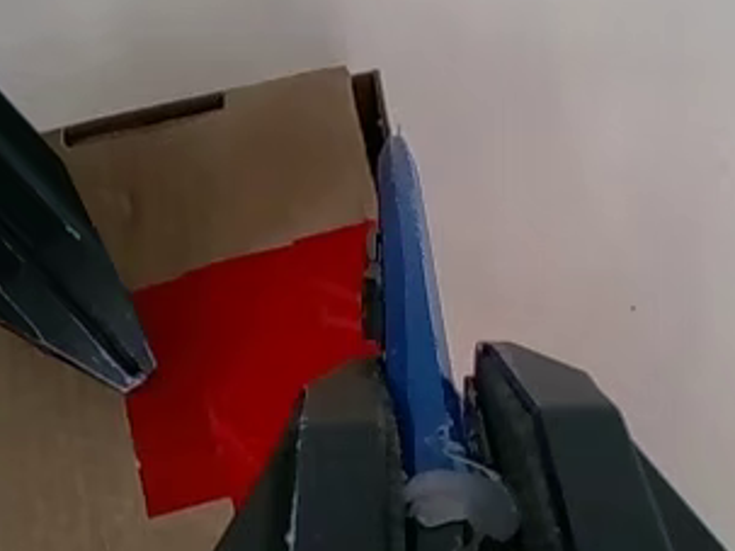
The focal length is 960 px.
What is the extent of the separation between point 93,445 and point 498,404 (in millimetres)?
107

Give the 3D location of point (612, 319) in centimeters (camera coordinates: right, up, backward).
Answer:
(6.1, -1.1, -23.6)

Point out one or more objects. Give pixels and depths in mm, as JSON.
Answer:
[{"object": "blue cutter", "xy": [401, 285], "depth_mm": 100}]

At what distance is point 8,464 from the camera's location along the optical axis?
171mm

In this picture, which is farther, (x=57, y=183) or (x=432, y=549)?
(x=57, y=183)

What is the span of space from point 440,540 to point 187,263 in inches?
4.77

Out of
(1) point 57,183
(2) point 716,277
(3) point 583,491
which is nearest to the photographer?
(3) point 583,491

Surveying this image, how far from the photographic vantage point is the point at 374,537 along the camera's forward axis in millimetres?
64

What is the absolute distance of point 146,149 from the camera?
0.632 ft

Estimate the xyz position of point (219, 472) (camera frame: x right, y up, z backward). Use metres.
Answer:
(-0.026, -0.035, -0.167)

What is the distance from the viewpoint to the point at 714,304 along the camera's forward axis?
9.28 inches

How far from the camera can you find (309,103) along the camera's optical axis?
7.65 inches

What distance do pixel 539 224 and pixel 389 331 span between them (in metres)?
0.160

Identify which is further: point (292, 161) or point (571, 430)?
point (292, 161)

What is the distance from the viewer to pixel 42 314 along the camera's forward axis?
16.7cm

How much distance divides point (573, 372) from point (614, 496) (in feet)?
0.062

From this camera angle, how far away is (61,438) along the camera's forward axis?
172 millimetres

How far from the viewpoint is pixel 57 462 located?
0.171 metres
